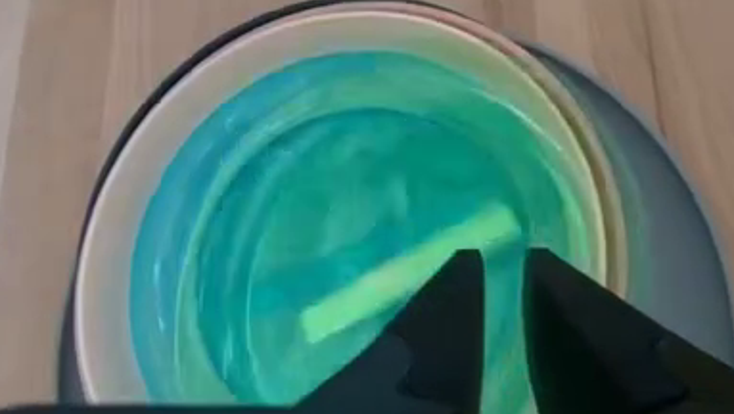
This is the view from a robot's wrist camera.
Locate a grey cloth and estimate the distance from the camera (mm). grey cloth not found
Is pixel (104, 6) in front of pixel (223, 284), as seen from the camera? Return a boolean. false
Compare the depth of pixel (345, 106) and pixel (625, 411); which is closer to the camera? pixel (625, 411)
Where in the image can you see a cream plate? (112, 209)
